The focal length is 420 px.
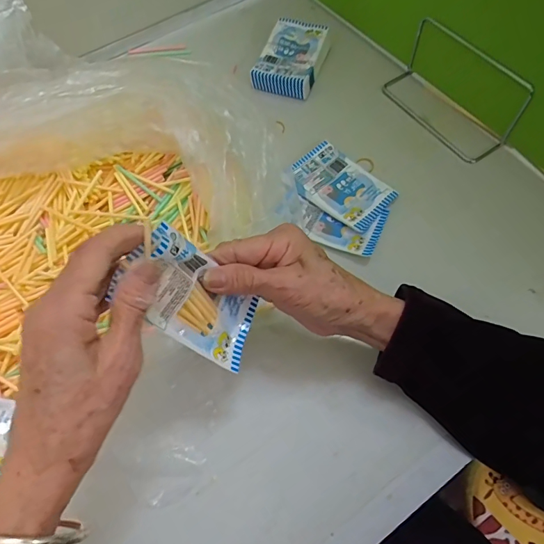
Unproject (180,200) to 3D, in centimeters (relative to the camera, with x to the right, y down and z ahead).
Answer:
(-9.2, -7.2, 42.0)

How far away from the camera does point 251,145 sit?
1.292ft

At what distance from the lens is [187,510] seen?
31.9 cm

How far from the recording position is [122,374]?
0.21m

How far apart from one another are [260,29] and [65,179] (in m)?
0.33

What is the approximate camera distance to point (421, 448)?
13.06 inches

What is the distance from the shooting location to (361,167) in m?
0.45

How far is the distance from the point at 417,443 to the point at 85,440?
0.822ft

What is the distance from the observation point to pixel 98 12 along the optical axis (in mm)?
556

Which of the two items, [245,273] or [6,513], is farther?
[245,273]

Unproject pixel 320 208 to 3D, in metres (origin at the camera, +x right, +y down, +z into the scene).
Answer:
(0.050, -0.065, 0.431)

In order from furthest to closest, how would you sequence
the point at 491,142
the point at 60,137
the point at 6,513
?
the point at 491,142 → the point at 60,137 → the point at 6,513

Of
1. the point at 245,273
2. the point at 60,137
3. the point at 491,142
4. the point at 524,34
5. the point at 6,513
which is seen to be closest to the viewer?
the point at 6,513

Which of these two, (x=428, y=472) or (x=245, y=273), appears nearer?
(x=245, y=273)

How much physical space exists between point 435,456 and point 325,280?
0.17 metres

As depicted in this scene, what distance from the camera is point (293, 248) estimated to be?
0.946 feet

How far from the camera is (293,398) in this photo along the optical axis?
348 mm

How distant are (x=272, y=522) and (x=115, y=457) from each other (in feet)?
0.43

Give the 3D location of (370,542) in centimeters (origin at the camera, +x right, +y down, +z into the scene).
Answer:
(7.2, 19.8, 30.6)

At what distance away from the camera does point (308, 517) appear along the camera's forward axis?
1.034 feet

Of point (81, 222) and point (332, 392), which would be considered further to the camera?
point (81, 222)

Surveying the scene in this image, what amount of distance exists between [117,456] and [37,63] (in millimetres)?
386

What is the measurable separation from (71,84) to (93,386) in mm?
293
